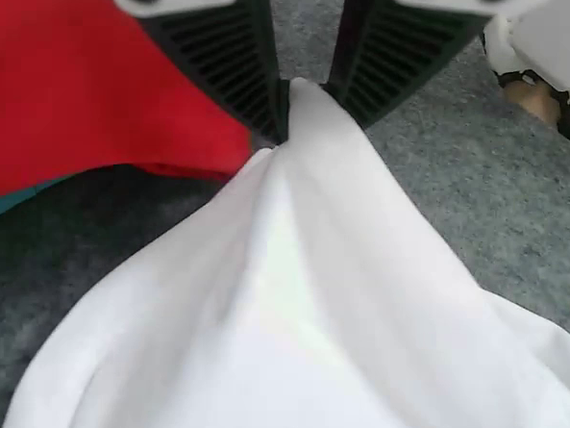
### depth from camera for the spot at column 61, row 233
around 16.6 cm

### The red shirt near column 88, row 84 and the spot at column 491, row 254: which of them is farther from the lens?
the spot at column 491, row 254

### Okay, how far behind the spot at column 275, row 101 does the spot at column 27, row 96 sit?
around 2.4 cm

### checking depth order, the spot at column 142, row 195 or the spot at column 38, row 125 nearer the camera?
the spot at column 38, row 125

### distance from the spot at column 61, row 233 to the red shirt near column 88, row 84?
around 6.0 cm

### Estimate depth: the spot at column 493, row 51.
around 25.1 cm

